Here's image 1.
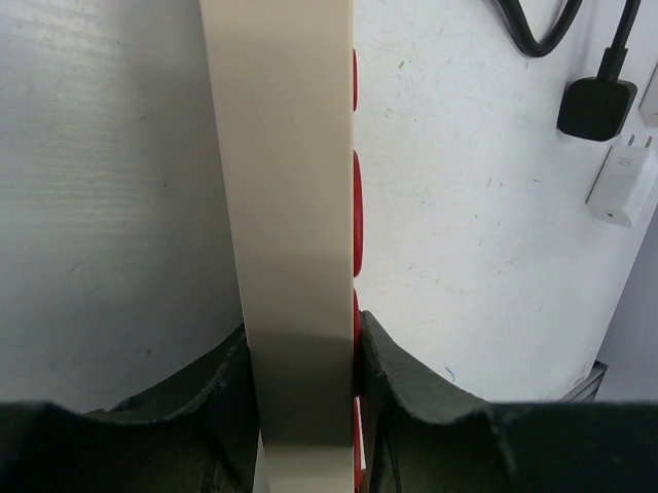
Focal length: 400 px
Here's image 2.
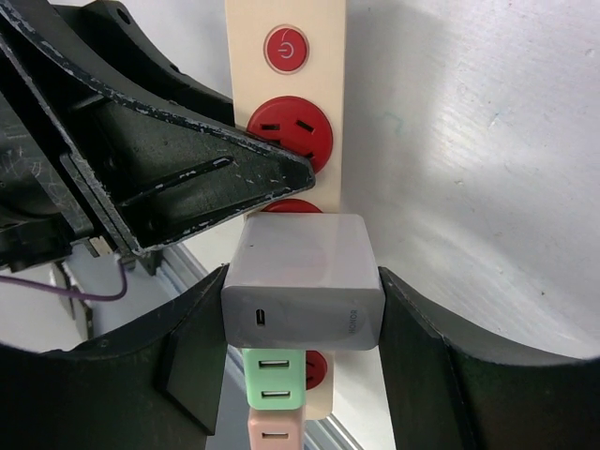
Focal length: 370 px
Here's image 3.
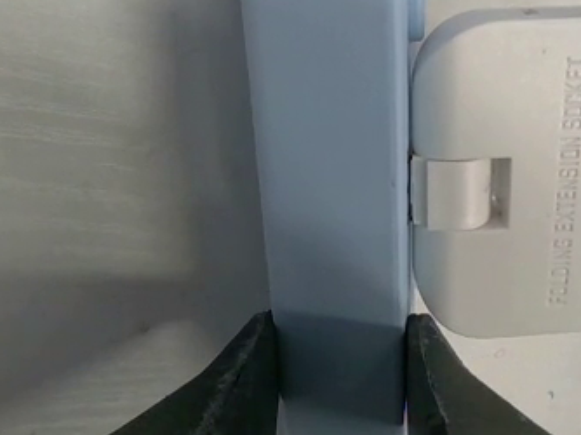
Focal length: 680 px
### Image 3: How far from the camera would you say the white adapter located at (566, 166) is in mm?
~115 mm

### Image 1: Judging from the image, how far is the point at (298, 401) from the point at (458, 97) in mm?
~148 mm

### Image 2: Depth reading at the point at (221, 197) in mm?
~159 mm

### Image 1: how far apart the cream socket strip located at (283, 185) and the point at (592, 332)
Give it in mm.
~558 mm

